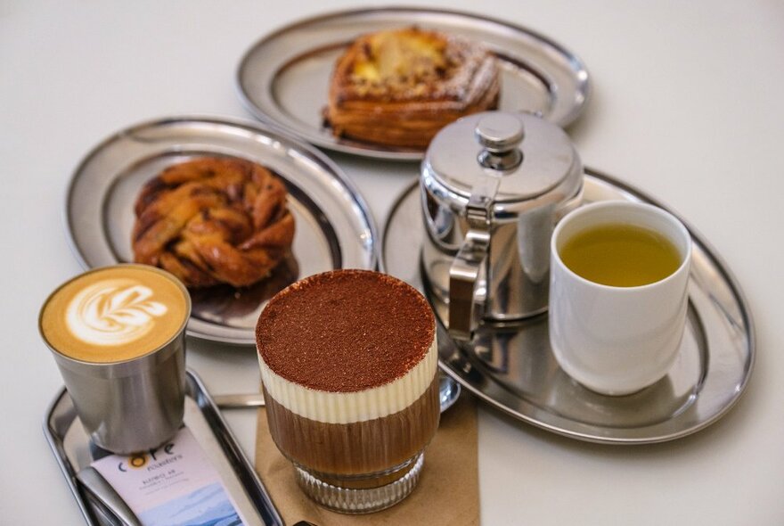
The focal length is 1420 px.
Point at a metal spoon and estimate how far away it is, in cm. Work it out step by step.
Pixel: (257, 399)
Opposite edges: (216, 401), (460, 390)
Size in the image = sqrt((460 - 216)**2 + (401 - 390)**2) = 244 px
Real size ~ 12.9 cm
Depth = focal length * real size / size in the image = 1420 * 12.9 / 244 = 75.1 cm
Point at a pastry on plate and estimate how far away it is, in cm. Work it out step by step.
Pixel: (408, 86)
Opposite edges: (326, 108), (497, 67)
Size in the image = sqrt((497 - 326)**2 + (108 - 67)**2) = 176 px
Real size ~ 11.8 cm
Depth = focal length * real size / size in the image = 1420 * 11.8 / 176 = 95.2 cm
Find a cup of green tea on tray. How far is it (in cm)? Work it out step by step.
Pixel: (618, 294)
Opposite edges: (611, 394), (625, 201)
Size in the image = sqrt((625 - 611)**2 + (394 - 201)**2) = 194 px
Real size ~ 9.7 cm
Depth = focal length * real size / size in the image = 1420 * 9.7 / 194 = 71.0 cm
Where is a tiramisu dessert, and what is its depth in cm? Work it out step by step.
Pixel: (350, 386)
Opposite edges: (338, 270), (364, 511)
Size in the image = sqrt((364 - 338)**2 + (511 - 270)**2) = 242 px
Real size ~ 11.4 cm
Depth = focal length * real size / size in the image = 1420 * 11.4 / 242 = 66.9 cm
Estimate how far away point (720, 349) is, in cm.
76.4
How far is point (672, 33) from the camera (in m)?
1.102
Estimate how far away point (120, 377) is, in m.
0.688
